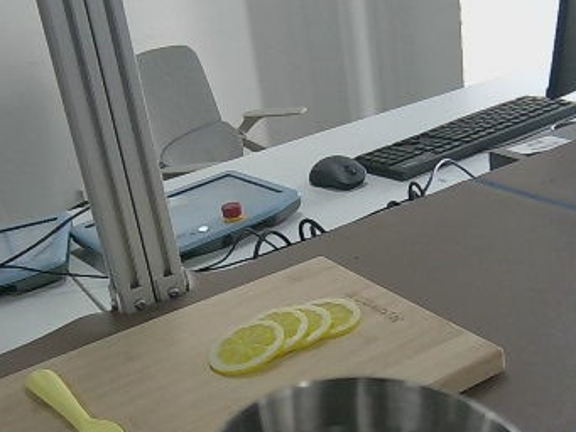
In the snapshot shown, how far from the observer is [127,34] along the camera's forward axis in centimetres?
64.2

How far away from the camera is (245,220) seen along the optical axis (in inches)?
44.19

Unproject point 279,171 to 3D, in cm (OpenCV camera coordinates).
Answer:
(-1.5, -8.0, 142.7)

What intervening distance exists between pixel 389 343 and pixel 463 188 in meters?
0.371

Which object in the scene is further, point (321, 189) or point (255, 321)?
point (321, 189)

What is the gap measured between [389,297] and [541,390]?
15.6 centimetres

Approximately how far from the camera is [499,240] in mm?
740

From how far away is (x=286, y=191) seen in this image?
1204 millimetres

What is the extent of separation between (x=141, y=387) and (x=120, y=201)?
18.2 centimetres

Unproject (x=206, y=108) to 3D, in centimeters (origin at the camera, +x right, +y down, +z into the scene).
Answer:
(-24.4, -32.1, 240.8)

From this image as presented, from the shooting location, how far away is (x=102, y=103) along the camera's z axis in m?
0.646

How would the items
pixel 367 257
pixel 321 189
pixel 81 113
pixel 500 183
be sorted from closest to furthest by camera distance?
pixel 81 113, pixel 367 257, pixel 500 183, pixel 321 189

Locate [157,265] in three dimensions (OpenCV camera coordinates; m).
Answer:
(-0.116, 0.045, 0.703)

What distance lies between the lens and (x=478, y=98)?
1.698 meters

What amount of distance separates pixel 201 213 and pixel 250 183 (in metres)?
0.133

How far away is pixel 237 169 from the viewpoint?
1.486 metres

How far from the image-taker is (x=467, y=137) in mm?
1386

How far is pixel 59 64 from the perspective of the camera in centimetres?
63.1

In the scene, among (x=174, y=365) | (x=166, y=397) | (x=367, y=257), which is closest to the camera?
(x=166, y=397)

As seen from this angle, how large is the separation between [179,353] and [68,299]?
480 millimetres

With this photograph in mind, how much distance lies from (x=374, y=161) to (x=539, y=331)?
79.2 cm

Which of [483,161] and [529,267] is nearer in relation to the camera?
[529,267]

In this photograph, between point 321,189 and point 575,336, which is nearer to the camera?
point 575,336
